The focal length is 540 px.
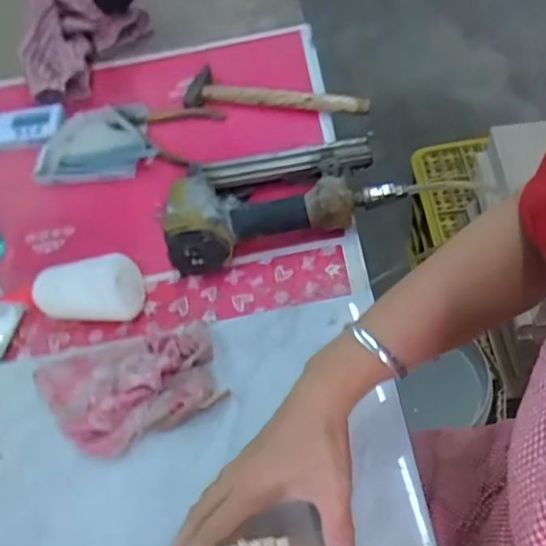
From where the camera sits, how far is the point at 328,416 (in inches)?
14.38

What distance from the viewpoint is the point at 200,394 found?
0.492 metres

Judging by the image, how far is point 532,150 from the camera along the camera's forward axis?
87.6 centimetres

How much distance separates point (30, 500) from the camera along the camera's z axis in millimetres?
471

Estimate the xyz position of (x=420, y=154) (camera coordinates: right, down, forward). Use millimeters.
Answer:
(329, -246, 1218)

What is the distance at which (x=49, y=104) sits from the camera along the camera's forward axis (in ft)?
2.781

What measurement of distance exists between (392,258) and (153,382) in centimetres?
120.8

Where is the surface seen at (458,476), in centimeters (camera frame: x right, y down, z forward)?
(18.3, 20.1, 48.5)

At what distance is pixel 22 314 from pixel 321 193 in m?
0.352

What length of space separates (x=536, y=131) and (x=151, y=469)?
0.771m

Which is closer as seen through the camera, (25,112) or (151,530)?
(151,530)

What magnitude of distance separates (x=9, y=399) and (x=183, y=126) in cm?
41.8

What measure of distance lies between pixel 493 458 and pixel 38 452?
0.422 meters

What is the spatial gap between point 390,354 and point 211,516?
0.561ft

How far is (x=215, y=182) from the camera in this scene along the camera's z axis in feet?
2.194

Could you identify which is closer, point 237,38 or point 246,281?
point 246,281

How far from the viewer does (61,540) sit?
0.442 m

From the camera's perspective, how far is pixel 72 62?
861mm

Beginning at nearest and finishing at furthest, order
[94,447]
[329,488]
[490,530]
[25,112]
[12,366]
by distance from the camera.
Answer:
[329,488]
[490,530]
[94,447]
[12,366]
[25,112]

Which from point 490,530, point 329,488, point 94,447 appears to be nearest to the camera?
point 329,488

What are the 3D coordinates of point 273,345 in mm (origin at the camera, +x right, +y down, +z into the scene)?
(3, 74, 531)

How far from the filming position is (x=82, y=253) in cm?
69.9

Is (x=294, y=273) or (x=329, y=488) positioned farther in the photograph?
(x=294, y=273)
